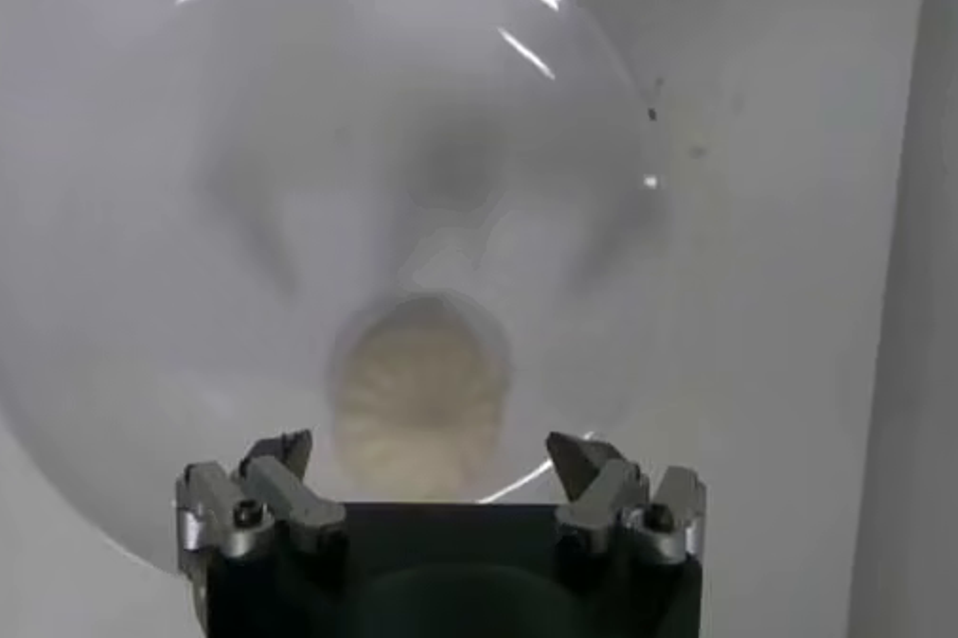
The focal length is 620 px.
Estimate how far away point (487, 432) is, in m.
0.307
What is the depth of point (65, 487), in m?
0.283
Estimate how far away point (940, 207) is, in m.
0.340
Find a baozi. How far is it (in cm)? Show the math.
Position in the image: (419, 400)
Opposite edges: (351, 474), (481, 344)
Apparent size = √((481 − 351)² + (474 − 344)²) = 184 px
True size ≈ 8.9 cm
Depth = focal length × true size ÷ apparent size = 620 × 8.9 ÷ 184 = 30.0 cm
